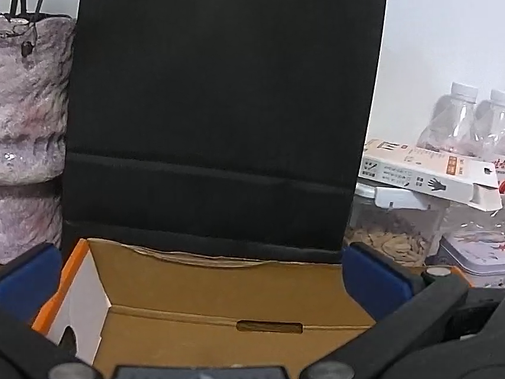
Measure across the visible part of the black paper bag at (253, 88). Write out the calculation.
True span ≈ 25.1 cm
Edges: (71, 77), (372, 96)
Apparent span = √((372 − 71)² + (96 − 77)²) = 302 px
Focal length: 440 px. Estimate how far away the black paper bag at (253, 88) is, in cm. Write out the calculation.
Distance from the camera = focal length × true span / apparent span = 440 × 25.1 / 302 = 36.6 cm
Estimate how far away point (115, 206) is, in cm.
38.3
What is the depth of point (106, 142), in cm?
37.0
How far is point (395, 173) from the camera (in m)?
0.377
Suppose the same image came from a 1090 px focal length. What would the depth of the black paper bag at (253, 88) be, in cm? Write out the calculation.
Distance from the camera = focal length × true span / apparent span = 1090 × 25.1 / 302 = 90.6 cm
